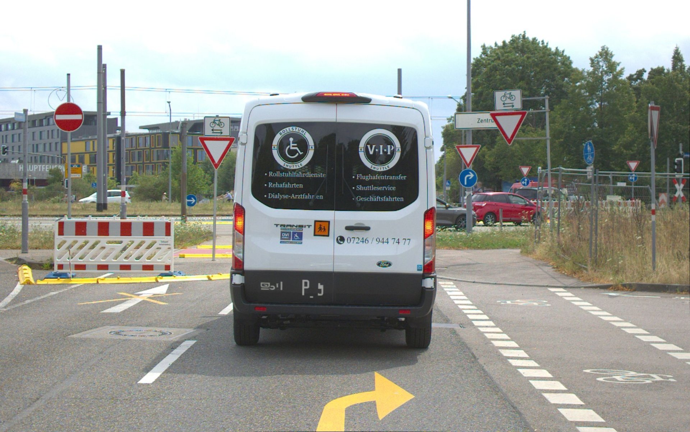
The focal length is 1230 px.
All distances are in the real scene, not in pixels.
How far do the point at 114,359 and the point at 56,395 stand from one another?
2126 millimetres

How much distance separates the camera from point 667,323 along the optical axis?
15.9 m

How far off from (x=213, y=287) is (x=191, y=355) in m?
8.41

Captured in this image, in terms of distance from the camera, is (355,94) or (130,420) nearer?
(130,420)

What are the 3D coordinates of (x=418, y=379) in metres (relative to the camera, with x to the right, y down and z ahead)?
(0.65, 1.43, 10.55)

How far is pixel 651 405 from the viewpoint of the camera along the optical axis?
945cm

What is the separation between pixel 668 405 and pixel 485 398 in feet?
4.63

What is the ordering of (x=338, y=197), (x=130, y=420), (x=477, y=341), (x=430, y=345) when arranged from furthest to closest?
1. (x=477, y=341)
2. (x=430, y=345)
3. (x=338, y=197)
4. (x=130, y=420)

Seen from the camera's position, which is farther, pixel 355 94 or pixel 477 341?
pixel 477 341

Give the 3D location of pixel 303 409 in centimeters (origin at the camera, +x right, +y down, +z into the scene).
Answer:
(-28, 143, 897)

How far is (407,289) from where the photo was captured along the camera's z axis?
11.2 metres

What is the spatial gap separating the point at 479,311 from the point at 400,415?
833cm

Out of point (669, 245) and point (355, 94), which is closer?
point (355, 94)

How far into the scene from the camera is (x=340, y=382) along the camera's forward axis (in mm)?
10342

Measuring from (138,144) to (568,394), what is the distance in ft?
74.0

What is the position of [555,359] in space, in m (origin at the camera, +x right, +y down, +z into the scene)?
(2.14, 1.47, 12.34)

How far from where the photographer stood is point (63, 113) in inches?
962

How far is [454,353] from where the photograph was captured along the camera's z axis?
40.6ft

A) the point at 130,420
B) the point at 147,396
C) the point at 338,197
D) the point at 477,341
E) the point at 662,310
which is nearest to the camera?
the point at 130,420

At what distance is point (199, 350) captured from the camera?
12270mm

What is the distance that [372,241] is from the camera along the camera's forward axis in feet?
36.7

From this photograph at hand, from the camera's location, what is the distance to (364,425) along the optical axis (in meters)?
8.29

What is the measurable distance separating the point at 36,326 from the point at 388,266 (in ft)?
17.7
